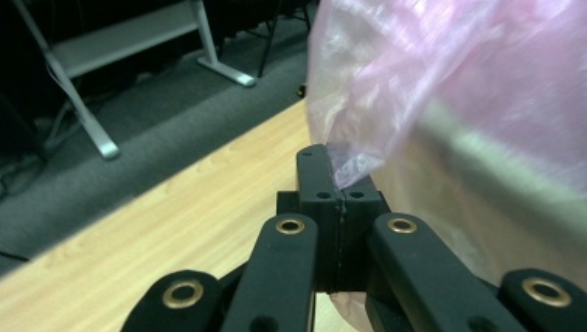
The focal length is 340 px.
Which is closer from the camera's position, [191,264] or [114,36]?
[191,264]

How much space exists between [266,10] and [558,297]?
2.44 m

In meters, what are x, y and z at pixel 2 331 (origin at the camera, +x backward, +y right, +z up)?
(-0.265, -0.229, -0.130)

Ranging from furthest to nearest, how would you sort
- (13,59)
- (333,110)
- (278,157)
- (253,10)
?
(253,10) → (13,59) → (278,157) → (333,110)

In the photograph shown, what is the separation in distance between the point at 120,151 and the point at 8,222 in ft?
1.54

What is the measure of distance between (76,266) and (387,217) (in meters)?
0.32

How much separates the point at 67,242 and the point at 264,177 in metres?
0.20

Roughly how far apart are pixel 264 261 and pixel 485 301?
0.124 ft

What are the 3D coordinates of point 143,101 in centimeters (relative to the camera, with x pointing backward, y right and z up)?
(-180.6, -79.7, 34.3)

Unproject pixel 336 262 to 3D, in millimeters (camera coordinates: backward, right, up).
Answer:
(-87, 11, -25)

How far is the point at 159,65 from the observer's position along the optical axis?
6.624ft

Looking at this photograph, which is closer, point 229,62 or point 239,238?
point 239,238

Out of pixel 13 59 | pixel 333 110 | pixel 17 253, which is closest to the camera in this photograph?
pixel 333 110

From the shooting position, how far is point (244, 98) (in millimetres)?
1753

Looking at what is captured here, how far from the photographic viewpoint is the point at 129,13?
169.8 centimetres

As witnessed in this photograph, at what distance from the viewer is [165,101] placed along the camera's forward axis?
1.79m

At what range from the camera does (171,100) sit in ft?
5.88

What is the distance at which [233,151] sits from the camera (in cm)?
40.5

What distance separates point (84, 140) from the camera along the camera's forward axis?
1.58 meters

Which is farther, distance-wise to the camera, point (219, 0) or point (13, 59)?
point (219, 0)

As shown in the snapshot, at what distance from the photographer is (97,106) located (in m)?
1.80

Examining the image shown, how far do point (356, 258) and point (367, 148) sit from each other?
0.117 ft

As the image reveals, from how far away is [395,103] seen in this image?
100 mm
